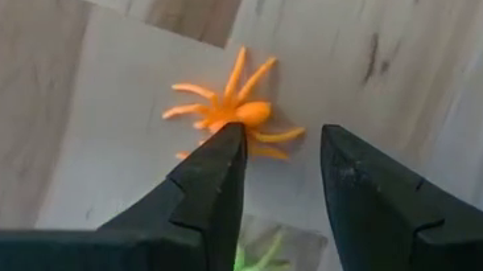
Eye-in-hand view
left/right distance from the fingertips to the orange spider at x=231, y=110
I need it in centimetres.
left by 1.4 cm
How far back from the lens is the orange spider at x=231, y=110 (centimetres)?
10.8 cm
